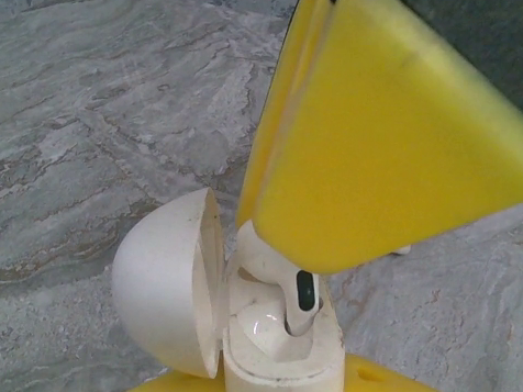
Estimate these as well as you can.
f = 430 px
the depth at the spot at (118,112), in centimetres? Digits only.
Answer: 41.2
In this photo, does the spot at (282,89) lie less than 11 cm from the point the shot was taken from? (yes/no)
Answer: yes
closer one? the spot at (51,179) / the spot at (221,347)
Answer: spot at (221,347)
Does the spot at (119,96) lie beyond 30 cm of the camera? (yes/no)
Answer: yes
How far does the camera sit from the spot at (151,312), in centimetres? Digits only.
Answer: 6.7
What distance is the spot at (448,298) from the camera at, in centimetres? Digits only.
Answer: 26.8
What distance separates the spot at (119,96) from the spot at (282,89), in centimetres? Digits only.
Answer: 38.0
